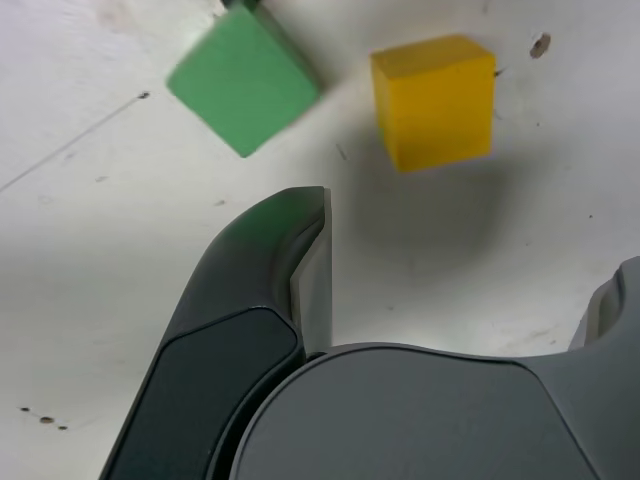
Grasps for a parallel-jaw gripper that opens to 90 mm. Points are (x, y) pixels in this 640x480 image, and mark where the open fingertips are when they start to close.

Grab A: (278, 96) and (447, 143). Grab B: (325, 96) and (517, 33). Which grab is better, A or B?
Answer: B

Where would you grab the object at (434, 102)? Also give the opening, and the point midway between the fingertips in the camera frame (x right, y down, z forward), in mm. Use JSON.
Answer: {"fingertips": [[330, 106], [508, 90]], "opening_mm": 84, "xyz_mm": [48, -65, 179]}

